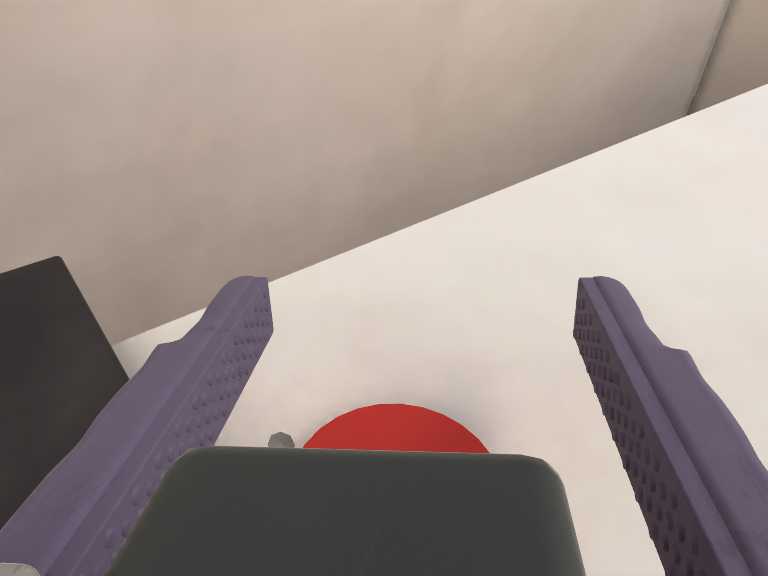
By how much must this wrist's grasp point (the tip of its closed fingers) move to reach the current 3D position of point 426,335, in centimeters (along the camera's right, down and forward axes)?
(0.6, 1.3, 6.1)

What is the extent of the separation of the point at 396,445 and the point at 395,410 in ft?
0.042

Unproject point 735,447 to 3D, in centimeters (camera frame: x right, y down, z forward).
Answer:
(5.4, 2.5, 9.7)

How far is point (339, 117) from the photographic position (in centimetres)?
111.8

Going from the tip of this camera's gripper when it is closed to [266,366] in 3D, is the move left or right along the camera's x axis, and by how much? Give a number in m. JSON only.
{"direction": "left", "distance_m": 0.050}

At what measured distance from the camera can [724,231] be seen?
289 millimetres

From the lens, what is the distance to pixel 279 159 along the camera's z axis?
1090mm

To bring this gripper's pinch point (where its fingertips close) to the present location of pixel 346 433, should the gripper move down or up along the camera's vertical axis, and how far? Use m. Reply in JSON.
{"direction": "down", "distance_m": 0.038}

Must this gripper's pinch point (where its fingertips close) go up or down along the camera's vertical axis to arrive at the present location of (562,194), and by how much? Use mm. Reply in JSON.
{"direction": "up", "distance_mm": 50}

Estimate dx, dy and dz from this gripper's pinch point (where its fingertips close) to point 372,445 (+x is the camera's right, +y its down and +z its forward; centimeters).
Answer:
(-1.3, 4.1, 1.5)

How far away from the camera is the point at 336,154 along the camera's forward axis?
1161 mm

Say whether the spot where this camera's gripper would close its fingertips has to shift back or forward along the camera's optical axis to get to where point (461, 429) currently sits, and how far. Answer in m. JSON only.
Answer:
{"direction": "forward", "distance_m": 0.020}

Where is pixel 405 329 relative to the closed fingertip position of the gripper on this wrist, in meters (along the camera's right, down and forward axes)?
(-0.002, 0.011, 0.063)

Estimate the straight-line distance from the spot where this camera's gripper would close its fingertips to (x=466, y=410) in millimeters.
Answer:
53

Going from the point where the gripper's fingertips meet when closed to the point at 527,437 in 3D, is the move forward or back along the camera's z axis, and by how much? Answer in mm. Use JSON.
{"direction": "forward", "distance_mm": 29}

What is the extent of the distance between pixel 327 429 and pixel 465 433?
4.1cm

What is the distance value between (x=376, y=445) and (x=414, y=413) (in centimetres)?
1.7

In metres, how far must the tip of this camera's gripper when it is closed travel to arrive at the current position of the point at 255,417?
0.069

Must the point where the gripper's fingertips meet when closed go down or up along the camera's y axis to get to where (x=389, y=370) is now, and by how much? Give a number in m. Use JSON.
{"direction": "down", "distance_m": 0.024}

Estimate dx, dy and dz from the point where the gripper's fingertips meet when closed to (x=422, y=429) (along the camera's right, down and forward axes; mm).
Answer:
(2, 38, 20)
